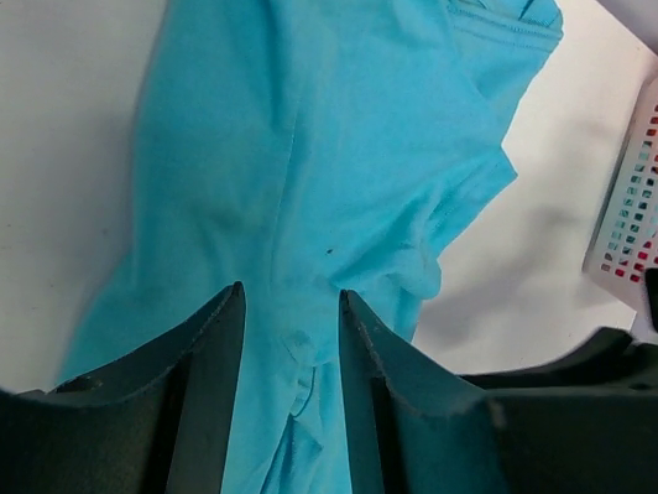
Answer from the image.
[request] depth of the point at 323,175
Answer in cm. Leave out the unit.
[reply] 21.1
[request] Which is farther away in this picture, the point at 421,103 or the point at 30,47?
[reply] point at 421,103
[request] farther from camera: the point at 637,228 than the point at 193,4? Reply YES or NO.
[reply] YES
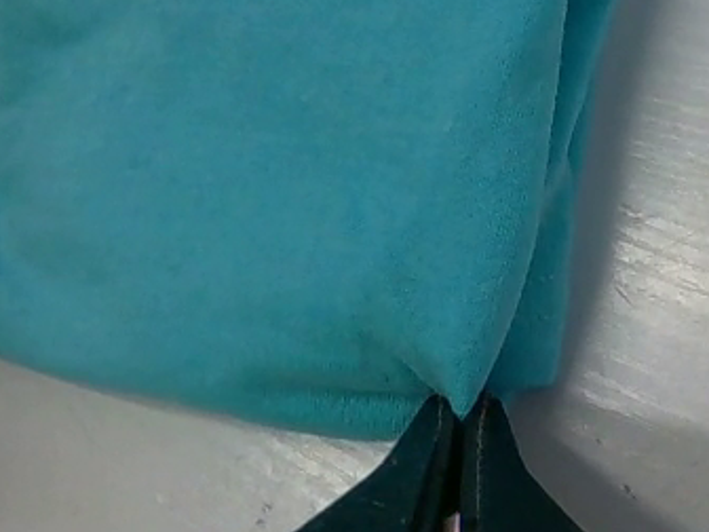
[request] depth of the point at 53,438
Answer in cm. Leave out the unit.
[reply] 21.3
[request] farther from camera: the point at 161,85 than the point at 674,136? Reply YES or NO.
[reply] YES
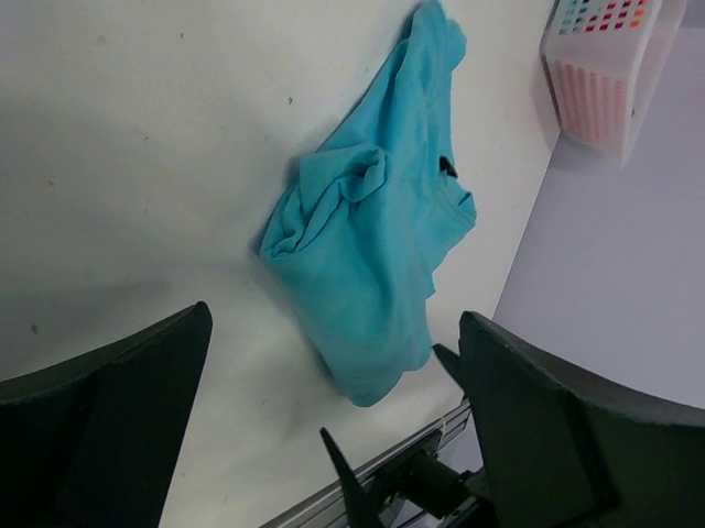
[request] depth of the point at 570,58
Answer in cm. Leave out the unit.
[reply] 46.3
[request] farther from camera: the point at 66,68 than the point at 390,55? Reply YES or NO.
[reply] NO
